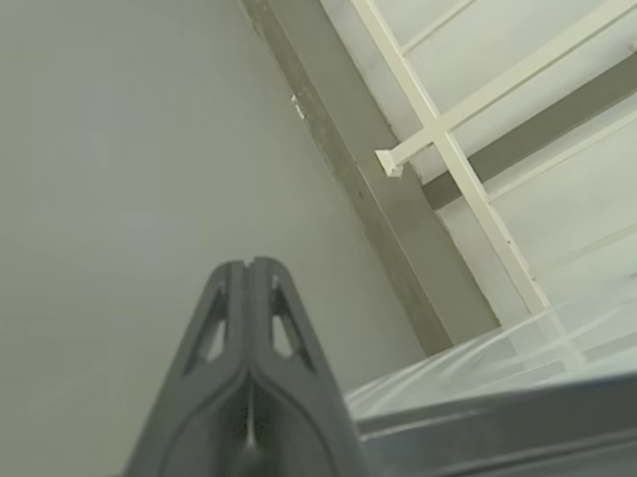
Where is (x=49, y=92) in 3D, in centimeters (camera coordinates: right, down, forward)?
(-37.5, -20.2, 82.0)

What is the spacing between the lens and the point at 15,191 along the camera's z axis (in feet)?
2.38

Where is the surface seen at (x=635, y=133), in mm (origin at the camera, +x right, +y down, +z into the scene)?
(521, -174, 1046)

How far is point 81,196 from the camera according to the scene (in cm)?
79.4

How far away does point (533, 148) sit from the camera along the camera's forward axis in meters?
1.13

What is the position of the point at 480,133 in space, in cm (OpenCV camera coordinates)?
(30.5, -19.7, 118.0)

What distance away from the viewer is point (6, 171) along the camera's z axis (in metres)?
0.73

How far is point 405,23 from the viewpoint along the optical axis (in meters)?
1.24

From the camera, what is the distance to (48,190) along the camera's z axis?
0.76 m

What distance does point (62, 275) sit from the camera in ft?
2.40

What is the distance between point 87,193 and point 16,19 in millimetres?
287

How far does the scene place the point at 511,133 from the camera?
1144mm

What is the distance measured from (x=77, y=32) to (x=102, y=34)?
0.05 meters

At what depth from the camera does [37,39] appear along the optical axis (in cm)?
83.9
